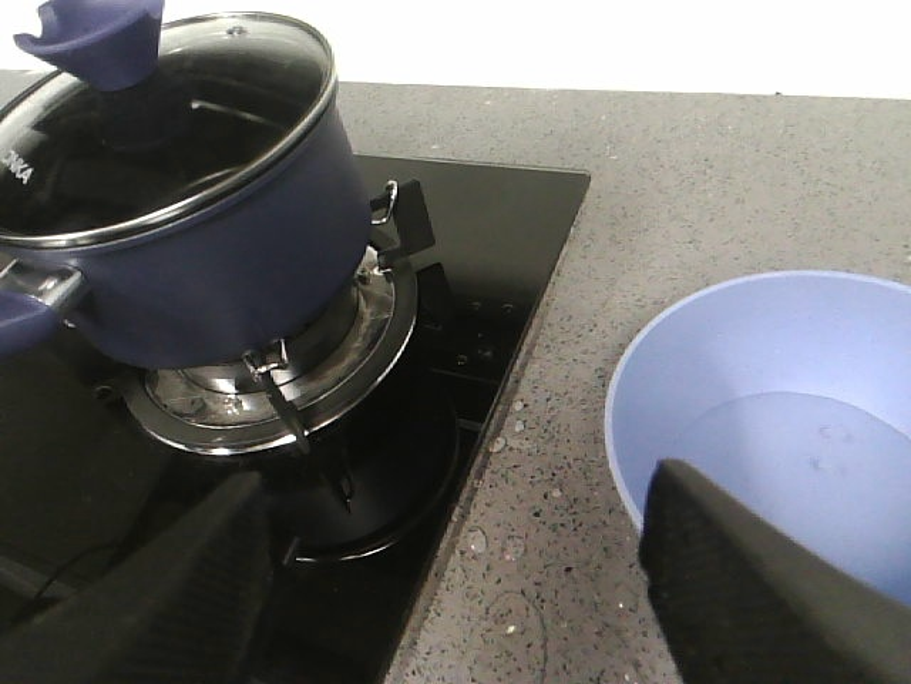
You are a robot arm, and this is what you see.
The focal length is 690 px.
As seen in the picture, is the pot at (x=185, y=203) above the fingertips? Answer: Yes
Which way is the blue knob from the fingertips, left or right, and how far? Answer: Left 13.5 cm
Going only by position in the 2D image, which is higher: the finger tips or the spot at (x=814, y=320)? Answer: The spot at (x=814, y=320)
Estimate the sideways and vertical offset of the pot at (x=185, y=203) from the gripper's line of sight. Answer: Left 9.8 cm, then up 2.4 cm
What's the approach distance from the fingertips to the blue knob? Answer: 19.3 cm
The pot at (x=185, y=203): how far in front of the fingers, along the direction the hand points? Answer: 15.6 cm
